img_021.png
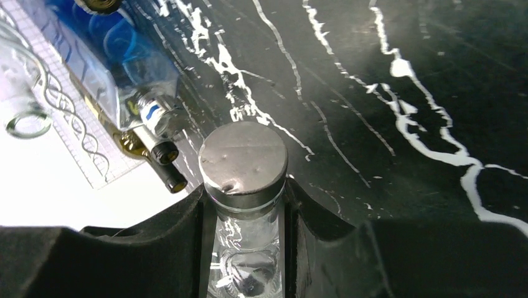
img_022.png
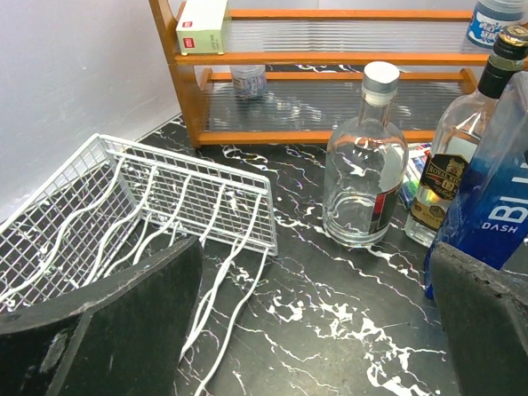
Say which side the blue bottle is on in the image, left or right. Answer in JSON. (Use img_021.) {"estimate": "left"}
